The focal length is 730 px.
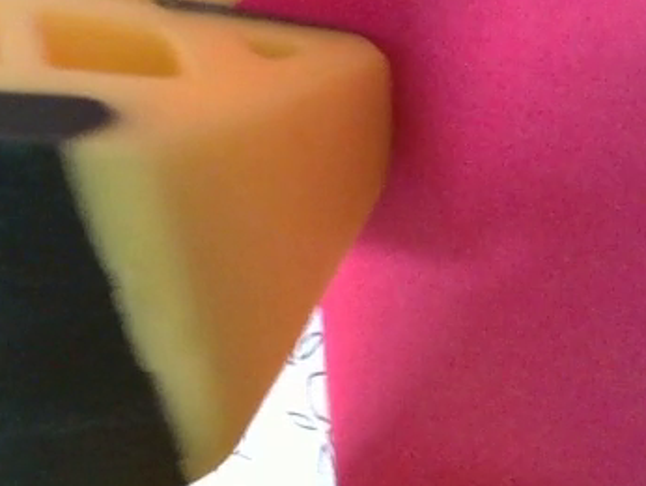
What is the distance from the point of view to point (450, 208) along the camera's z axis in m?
0.07

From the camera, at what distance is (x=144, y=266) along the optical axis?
4.6 cm

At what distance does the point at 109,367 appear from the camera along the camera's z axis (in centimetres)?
5.0

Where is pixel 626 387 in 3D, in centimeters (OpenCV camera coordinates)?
(2.7, 1.3, 6.5)

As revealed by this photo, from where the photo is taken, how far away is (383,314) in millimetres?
82

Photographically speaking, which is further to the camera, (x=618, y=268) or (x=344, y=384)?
(x=344, y=384)

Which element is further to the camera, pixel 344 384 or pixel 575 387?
pixel 344 384

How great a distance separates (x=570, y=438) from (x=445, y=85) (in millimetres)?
35

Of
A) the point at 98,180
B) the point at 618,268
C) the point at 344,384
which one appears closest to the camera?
the point at 98,180

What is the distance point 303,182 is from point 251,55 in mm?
11

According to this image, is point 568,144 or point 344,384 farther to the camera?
point 344,384

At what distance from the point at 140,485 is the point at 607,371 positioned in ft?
0.14

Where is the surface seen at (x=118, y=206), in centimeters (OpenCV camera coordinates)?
(-1.2, -0.2, 4.3)

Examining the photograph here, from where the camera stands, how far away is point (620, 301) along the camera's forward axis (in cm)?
6.4

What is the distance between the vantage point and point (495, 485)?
0.08 meters

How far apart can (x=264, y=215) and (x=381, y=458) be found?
4.7 cm

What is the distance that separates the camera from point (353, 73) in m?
0.07

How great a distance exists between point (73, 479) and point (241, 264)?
22 millimetres

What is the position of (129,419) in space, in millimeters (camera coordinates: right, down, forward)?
(-15, 14, 54)

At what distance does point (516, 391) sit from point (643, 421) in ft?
0.04

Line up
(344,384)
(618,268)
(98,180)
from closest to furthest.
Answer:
(98,180), (618,268), (344,384)

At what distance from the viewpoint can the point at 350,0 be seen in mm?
73

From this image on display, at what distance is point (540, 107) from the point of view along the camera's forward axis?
0.06 m
